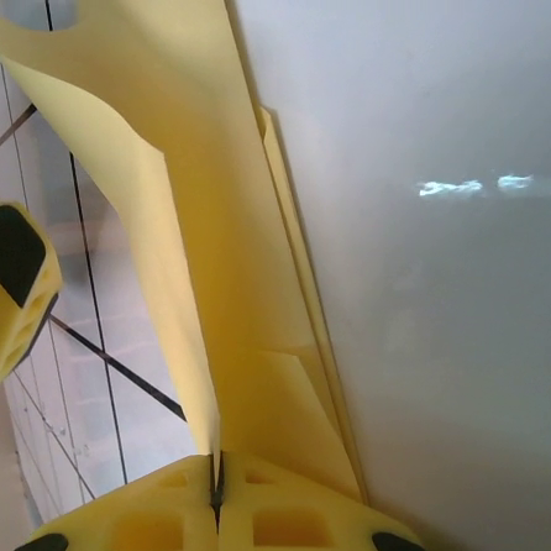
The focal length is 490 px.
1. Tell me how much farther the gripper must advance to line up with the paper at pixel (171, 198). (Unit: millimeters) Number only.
21
